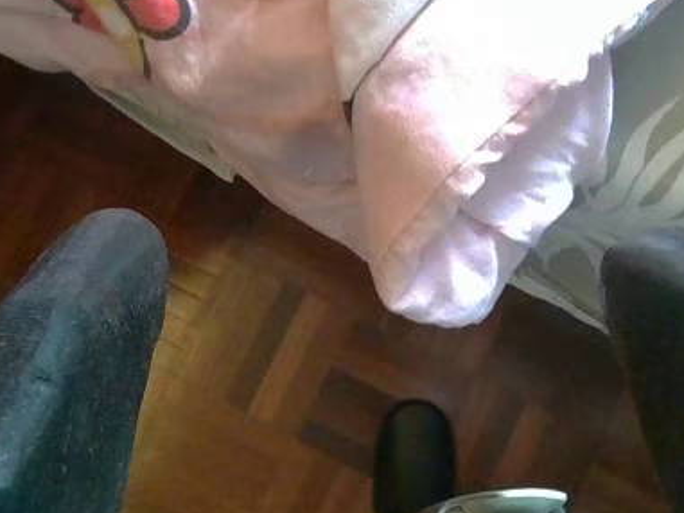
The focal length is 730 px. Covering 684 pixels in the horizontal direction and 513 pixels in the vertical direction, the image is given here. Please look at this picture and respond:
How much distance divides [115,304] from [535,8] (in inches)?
6.92

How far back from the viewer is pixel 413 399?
2.232 feet

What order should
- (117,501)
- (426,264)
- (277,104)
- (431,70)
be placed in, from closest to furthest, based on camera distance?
(117,501) → (431,70) → (426,264) → (277,104)

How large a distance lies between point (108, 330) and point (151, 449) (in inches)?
25.68

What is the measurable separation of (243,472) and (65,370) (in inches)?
25.45

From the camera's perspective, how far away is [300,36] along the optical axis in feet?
0.894

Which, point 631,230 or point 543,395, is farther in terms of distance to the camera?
point 543,395

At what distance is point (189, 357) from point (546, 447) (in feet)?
1.117

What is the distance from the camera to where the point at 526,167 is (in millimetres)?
262

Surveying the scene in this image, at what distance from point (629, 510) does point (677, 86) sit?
503 mm

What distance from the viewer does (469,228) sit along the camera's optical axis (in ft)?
0.861

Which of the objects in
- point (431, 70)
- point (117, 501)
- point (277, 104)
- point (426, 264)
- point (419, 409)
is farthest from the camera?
point (419, 409)

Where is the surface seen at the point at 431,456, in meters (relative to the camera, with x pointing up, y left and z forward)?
(-0.175, -0.078, 0.649)

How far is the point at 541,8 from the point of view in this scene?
0.211 meters

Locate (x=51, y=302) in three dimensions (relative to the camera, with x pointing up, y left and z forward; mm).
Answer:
(-4, 29, 71)

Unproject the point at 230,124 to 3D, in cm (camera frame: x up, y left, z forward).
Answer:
(5.8, 4.9, 31.5)

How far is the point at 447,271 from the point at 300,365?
43.8cm

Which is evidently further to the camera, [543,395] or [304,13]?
[543,395]

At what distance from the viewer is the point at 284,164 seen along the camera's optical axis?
32.4cm

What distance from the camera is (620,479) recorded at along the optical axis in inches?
26.32

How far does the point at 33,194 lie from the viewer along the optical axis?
714 mm

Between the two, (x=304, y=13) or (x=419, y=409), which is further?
(x=419, y=409)

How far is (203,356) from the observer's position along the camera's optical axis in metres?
0.691
